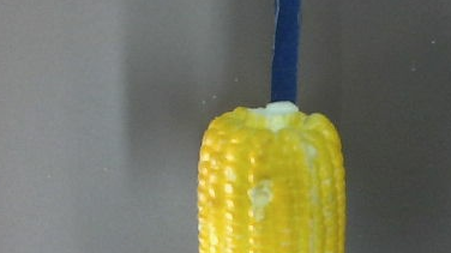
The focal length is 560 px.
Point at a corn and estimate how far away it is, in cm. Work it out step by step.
Location: (271, 172)
Edge pixels: (199, 240), (343, 240)
Size in pixels = 343 - 199 = 144 px
Physical size: about 4.8 cm
Distance = focal length * physical size / size in pixels = 560 * 4.8 / 144 = 18.7 cm
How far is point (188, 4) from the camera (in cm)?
21.3
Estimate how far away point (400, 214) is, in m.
0.229
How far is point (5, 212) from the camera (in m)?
0.222
